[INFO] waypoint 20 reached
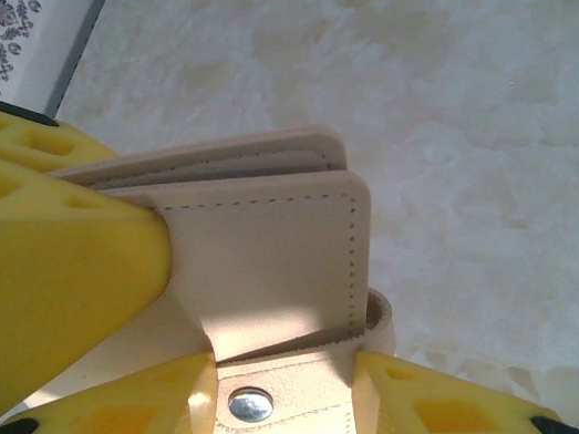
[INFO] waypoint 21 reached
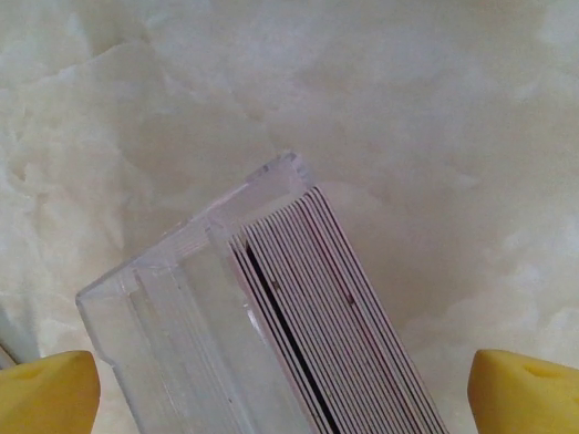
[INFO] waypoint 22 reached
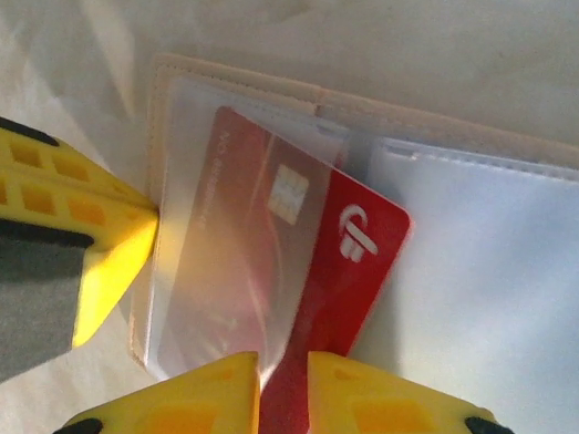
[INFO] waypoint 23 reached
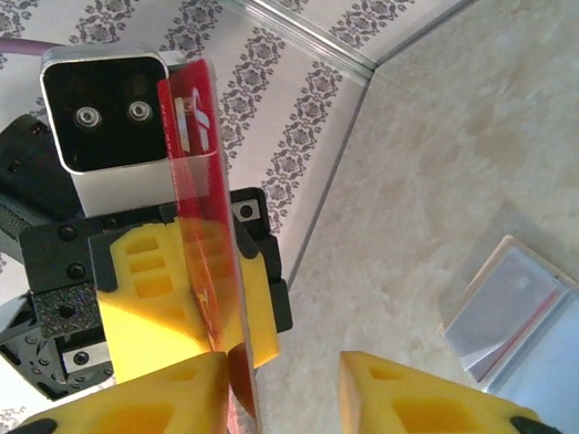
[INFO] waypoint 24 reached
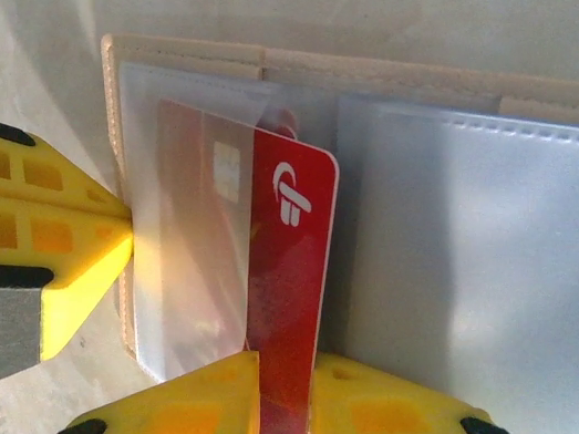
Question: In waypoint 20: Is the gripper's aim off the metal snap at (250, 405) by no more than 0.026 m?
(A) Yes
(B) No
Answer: A

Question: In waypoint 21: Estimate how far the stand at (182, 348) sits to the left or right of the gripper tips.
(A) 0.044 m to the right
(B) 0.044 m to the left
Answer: B

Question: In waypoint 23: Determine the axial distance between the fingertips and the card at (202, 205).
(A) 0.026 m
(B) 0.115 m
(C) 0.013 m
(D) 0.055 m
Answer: C

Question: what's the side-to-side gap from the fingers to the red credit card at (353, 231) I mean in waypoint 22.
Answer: 0.013 m to the right

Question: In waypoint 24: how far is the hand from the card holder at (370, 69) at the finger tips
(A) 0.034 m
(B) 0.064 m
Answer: B

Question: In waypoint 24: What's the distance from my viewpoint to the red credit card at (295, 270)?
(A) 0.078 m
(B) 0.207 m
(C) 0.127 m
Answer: A

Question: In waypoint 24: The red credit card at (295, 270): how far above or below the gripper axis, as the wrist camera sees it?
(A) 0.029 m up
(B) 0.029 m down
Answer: A

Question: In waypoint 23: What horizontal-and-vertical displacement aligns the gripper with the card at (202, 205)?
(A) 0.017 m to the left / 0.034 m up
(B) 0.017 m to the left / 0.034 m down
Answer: A

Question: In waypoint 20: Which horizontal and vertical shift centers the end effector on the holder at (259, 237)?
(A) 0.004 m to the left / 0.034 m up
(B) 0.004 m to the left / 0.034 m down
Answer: A

